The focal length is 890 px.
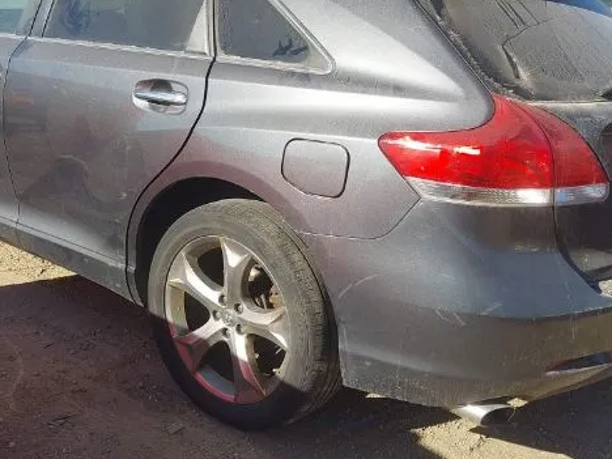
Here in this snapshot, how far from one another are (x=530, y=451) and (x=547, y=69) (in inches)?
51.9

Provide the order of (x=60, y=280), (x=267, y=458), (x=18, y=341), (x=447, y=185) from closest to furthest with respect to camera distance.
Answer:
(x=447, y=185), (x=267, y=458), (x=18, y=341), (x=60, y=280)

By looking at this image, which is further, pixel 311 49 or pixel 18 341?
pixel 18 341

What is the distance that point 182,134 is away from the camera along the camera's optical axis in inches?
118

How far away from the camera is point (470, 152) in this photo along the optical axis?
251 cm

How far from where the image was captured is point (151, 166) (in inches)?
121

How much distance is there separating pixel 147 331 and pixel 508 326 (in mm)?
1773

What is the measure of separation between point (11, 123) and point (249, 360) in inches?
56.7

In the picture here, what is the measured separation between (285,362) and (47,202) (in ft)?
4.19

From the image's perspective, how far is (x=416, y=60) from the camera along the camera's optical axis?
2.65 m

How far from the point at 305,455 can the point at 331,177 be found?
977mm

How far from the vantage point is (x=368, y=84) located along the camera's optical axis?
8.78 feet

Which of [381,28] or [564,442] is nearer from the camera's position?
[381,28]

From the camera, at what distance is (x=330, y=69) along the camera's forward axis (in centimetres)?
276

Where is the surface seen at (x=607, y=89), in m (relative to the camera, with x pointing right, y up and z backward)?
(0.92, 0.43, -2.82)

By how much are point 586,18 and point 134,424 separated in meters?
2.10

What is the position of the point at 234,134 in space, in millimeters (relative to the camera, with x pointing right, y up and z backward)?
(-231, 309, -2853)

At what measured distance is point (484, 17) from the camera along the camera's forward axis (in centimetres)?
282

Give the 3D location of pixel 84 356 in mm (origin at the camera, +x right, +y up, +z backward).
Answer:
(-892, -511, -3543)

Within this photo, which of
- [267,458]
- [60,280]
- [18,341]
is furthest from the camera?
[60,280]

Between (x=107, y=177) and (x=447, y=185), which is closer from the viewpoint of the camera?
(x=447, y=185)

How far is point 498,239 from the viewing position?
99.8 inches

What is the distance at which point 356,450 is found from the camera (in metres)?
3.07
